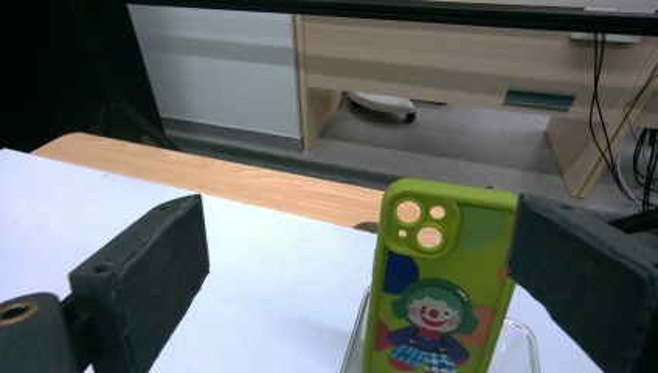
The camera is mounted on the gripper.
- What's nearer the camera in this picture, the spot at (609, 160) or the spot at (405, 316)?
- the spot at (405, 316)
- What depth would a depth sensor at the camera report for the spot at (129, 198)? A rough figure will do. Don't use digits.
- forty-one centimetres
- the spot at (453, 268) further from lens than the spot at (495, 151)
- no
